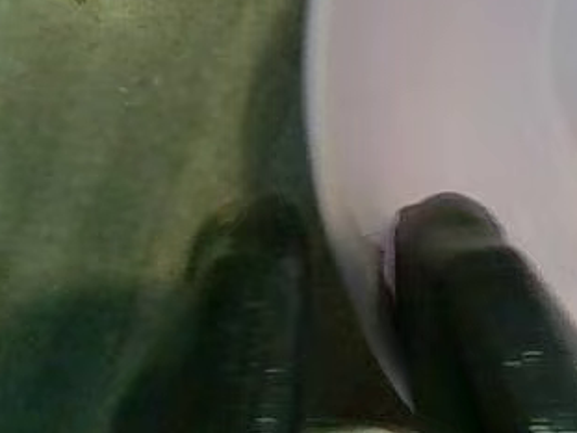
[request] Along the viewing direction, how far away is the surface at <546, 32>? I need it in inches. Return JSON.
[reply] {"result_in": 4.5}
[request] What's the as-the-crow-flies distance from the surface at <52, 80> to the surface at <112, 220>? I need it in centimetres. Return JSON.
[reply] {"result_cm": 2.3}
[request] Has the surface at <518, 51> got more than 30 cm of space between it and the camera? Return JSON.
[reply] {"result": false}
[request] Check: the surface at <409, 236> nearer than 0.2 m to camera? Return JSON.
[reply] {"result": true}
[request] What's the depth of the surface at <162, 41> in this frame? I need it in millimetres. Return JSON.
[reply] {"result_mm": 117}
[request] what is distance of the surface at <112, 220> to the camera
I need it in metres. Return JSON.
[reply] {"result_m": 0.118}
